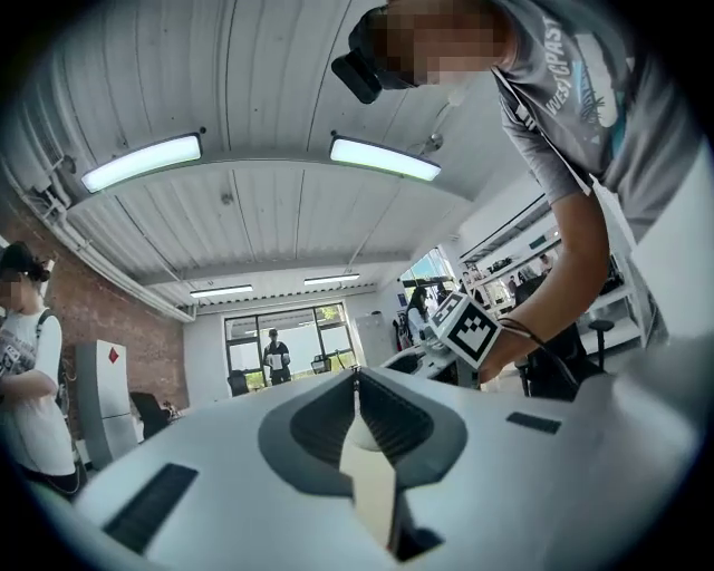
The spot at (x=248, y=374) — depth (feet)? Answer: around 11.9 feet
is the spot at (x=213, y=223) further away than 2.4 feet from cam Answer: yep
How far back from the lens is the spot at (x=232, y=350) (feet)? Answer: around 12.3 feet
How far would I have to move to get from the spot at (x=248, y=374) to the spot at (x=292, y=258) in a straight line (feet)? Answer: around 10.7 feet
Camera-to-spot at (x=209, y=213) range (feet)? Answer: around 5.0 feet
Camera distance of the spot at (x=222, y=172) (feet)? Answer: around 4.0 feet
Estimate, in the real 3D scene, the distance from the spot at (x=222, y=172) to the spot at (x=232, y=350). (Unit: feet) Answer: around 14.2 feet
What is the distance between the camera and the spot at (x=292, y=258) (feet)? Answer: around 10.8 feet
